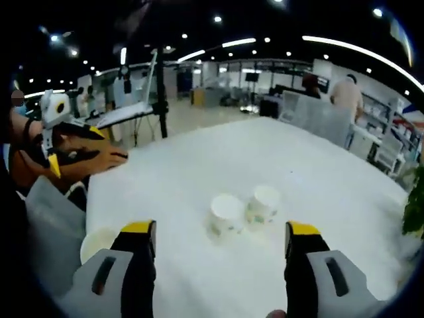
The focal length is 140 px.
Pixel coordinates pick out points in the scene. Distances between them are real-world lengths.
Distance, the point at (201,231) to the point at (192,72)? Looks like 602.4 centimeters.
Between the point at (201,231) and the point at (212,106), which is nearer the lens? The point at (201,231) is nearer the lens.
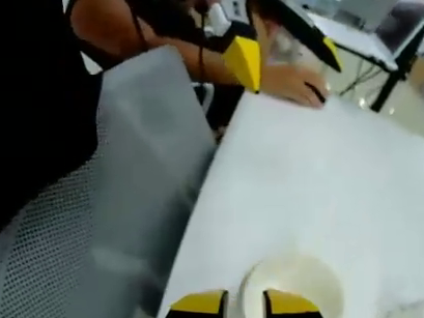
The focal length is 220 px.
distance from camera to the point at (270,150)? Estimated at 33.8 centimeters.
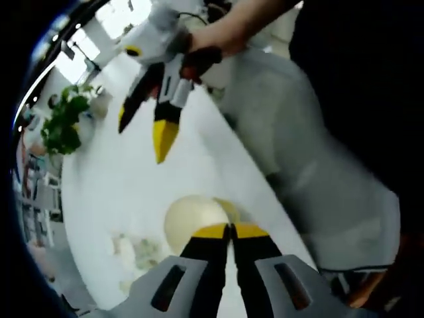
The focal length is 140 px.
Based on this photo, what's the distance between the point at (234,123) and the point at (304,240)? Estimated: 29.4 centimeters.
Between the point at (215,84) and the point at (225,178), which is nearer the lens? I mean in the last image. The point at (225,178) is nearer the lens.
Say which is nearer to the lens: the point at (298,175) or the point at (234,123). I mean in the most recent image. Should be the point at (298,175).
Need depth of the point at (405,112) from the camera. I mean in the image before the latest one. About 223.8 centimeters.
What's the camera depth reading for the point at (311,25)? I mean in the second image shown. Close to 21.6 centimeters.
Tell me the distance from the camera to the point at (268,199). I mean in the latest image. The camera is 24.5 centimeters from the point at (268,199).
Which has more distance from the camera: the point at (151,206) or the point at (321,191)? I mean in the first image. The point at (321,191) is farther.
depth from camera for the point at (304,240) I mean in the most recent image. About 22.5 centimeters.
